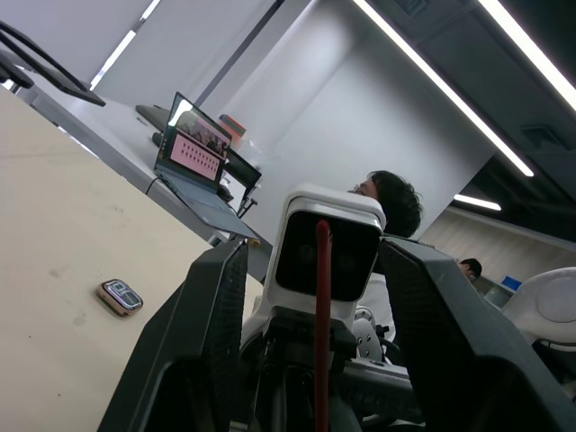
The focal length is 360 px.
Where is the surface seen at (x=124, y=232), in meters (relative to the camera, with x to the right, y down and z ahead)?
(-0.217, 0.022, 0.469)

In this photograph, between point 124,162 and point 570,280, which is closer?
point 570,280

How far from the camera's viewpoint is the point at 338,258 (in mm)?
155

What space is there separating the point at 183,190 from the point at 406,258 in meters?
1.023

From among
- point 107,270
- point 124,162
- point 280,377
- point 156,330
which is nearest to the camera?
point 156,330

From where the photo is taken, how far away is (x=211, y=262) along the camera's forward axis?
0.253 feet

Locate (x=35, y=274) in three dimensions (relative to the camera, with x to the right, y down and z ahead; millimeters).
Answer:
(-206, 48, 287)

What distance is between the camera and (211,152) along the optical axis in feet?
4.166

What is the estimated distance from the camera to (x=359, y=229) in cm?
14.8

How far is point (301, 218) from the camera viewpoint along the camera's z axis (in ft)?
0.491

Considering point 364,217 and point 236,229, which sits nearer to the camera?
point 364,217

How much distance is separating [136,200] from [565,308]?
593 millimetres

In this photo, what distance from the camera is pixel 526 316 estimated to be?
26.4 centimetres

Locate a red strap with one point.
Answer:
[321,333]

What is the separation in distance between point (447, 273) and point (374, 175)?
115.8cm

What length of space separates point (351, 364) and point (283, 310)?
0.132 ft

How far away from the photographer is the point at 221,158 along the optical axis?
52.98 inches

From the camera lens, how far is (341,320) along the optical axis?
0.164 metres
